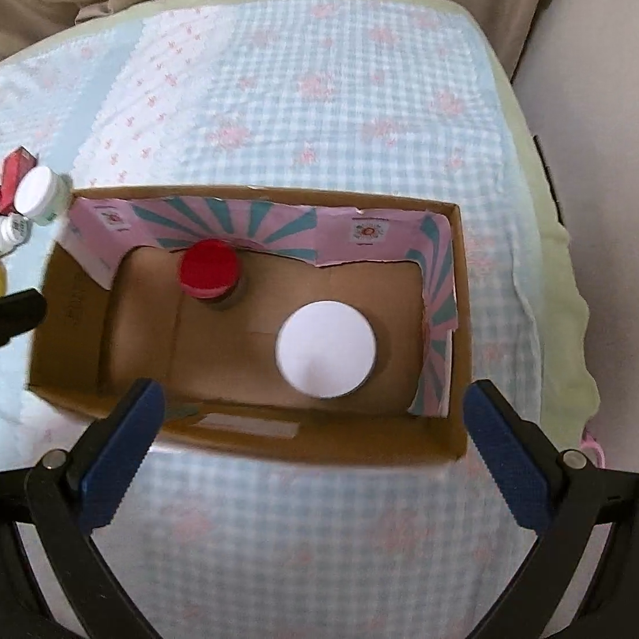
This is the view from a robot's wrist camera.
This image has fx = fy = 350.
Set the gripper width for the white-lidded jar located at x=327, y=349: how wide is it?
Close to 0.070 m.
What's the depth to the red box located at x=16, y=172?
Close to 0.334 m.
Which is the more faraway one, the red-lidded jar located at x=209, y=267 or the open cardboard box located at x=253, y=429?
The red-lidded jar, it's more distant.
